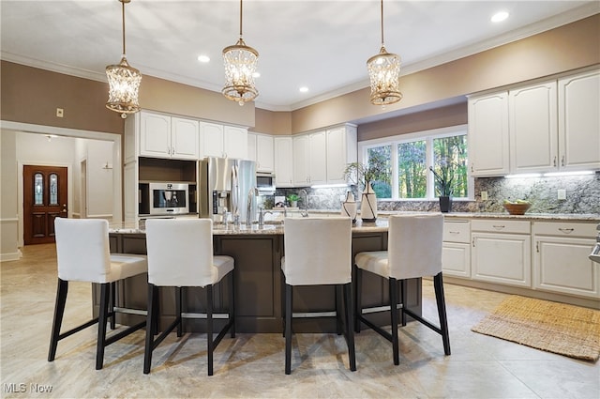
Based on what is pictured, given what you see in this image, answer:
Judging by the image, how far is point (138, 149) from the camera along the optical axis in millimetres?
4730

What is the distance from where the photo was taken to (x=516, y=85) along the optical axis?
377 cm

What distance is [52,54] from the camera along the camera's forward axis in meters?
4.20

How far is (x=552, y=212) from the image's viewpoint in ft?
12.4

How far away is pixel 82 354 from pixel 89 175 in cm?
706

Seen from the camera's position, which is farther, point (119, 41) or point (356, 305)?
point (119, 41)

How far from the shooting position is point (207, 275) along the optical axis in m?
2.11

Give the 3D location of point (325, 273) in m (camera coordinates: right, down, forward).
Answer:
(0.17, 0.49, 2.13)

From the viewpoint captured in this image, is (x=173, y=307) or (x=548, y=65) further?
(x=548, y=65)

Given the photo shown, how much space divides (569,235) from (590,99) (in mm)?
1403

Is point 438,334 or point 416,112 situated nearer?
point 438,334

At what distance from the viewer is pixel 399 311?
2.84m

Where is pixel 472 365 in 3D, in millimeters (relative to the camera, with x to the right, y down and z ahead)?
(1155, 1108, 2160)

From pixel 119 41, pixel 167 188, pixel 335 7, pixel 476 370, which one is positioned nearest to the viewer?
pixel 476 370

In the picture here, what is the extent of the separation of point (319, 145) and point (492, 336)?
438cm

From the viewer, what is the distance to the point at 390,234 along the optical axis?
85.7 inches

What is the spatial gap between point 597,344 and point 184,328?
321 centimetres

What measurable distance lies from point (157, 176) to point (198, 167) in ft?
2.25

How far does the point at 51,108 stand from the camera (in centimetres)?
445

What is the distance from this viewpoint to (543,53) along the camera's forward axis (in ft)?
11.6

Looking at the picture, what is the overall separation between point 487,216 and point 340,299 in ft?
7.46

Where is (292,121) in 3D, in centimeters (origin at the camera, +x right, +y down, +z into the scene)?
(-15, -163, 676)

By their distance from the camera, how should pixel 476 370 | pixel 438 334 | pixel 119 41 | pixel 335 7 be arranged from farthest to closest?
pixel 119 41
pixel 335 7
pixel 438 334
pixel 476 370
